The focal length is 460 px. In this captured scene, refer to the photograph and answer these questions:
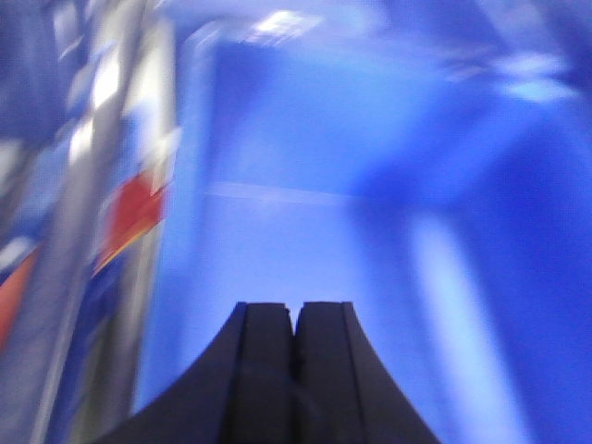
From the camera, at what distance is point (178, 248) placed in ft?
0.734

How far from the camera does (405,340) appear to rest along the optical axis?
399 mm

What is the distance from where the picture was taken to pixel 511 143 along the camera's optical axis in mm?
415

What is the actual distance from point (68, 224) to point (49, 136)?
0.348 feet

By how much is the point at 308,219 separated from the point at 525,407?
239 millimetres

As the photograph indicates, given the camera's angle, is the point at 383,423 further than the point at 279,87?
No

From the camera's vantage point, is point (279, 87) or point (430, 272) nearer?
point (279, 87)

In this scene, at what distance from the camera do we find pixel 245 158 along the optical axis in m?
0.426

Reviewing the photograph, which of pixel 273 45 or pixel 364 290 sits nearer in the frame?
pixel 273 45

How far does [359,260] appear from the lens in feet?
1.432

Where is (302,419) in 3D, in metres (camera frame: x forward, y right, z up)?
(0.075, 0.003, -0.036)

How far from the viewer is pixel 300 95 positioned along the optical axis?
14.50 inches

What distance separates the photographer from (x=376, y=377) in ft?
0.273

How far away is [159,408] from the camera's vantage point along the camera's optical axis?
0.074m

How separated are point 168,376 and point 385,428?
0.137 m

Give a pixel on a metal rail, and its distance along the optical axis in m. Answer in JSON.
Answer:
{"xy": [74, 231], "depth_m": 0.381}

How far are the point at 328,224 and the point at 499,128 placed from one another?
0.580ft

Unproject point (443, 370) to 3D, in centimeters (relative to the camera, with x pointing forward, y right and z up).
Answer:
(38.9, 13.3, -14.3)
